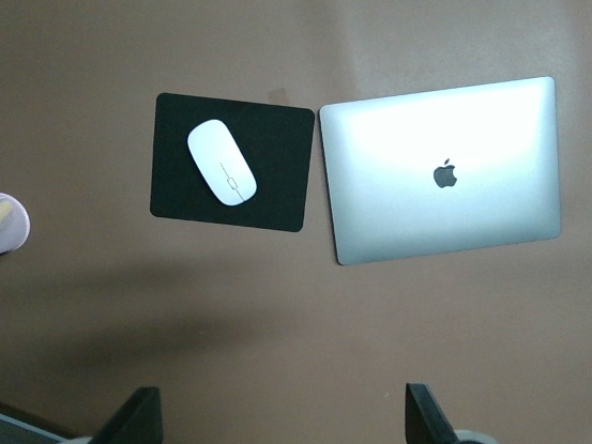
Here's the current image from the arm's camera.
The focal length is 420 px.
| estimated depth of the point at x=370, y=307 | 0.57 m. |
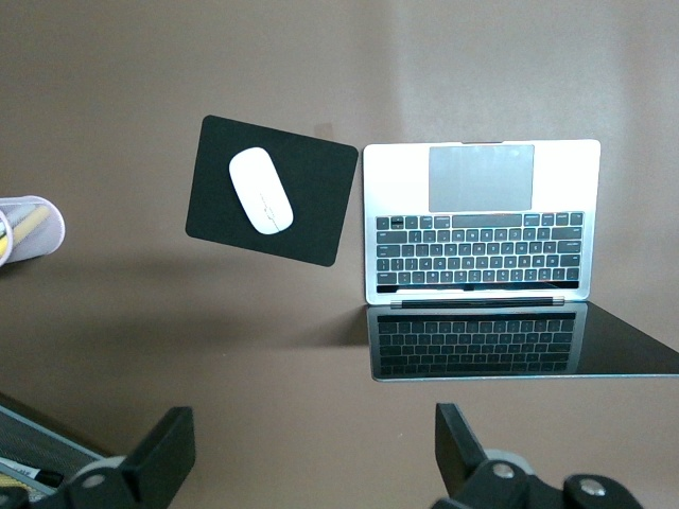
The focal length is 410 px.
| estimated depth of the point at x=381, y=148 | 0.52 m. |
